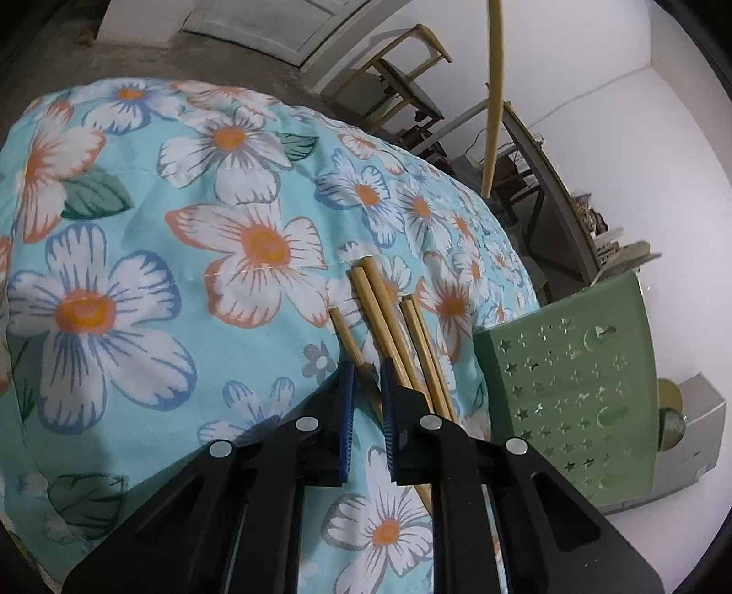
How far into the scene is point (x=591, y=184), counting from the camera?
Options: 332mm | 3273mm | 712mm | 1526mm
1526mm
Where along the depth axis is point (x=330, y=444), counting from the camera?
Options: 34mm | 71mm | 148mm
71mm
Point (x=287, y=107) and point (x=514, y=345): which one is nearer to the camera?
Options: point (x=514, y=345) | point (x=287, y=107)
point (x=287, y=107)
If I'm looking through this camera, how far away is point (x=270, y=191)?
Options: 70mm | 193mm | 322mm | 116mm
116mm
I want to know how far point (x=433, y=334) is from the camera.
Options: 166mm | 99mm
166mm
Tell me how far into the scene point (x=245, y=219) sits, measured from the camera.
Options: 103mm | 190mm
103mm
dist point (x=433, y=334) to point (x=287, y=107)?
Options: 312mm | 534mm | 182mm | 106mm
182mm
Please determine how far apart point (x=245, y=219) and point (x=270, y=191) are.
Options: 46mm | 22mm
22mm
